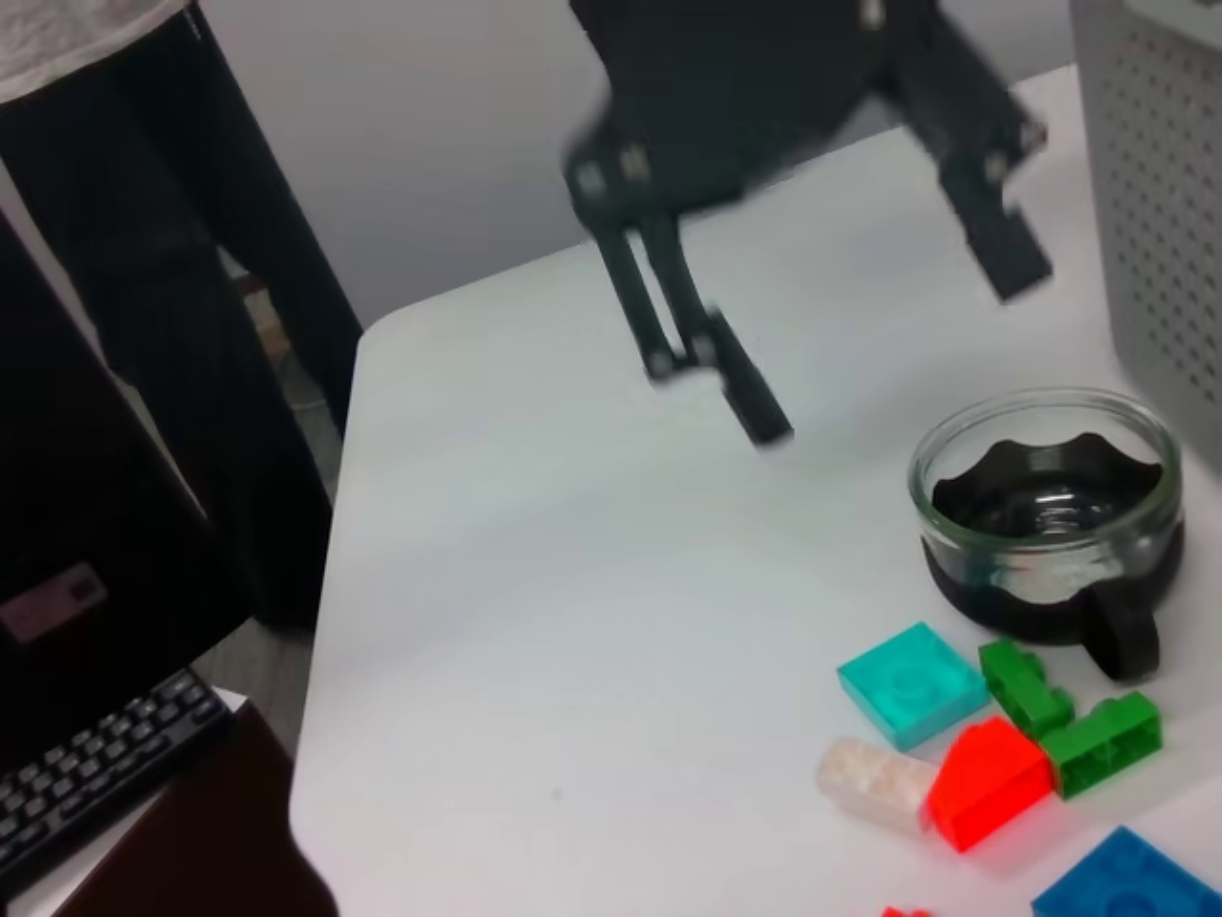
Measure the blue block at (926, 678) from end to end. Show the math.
Real span ≈ 3.3 cm
Endpoints: (865, 713), (961, 659)
Apparent span = √((961 − 865)² + (713 − 659)²) = 110 px
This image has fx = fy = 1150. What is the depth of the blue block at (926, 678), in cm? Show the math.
Distance from the camera = focal length × real span / apparent span = 1150 × 3.3 / 110 = 34.5 cm
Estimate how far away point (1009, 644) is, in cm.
33.7
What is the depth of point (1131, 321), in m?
0.403
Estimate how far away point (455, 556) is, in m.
0.484
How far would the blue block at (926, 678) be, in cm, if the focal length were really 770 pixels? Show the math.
Distance from the camera = focal length × real span / apparent span = 770 × 3.3 / 110 = 23.1 cm
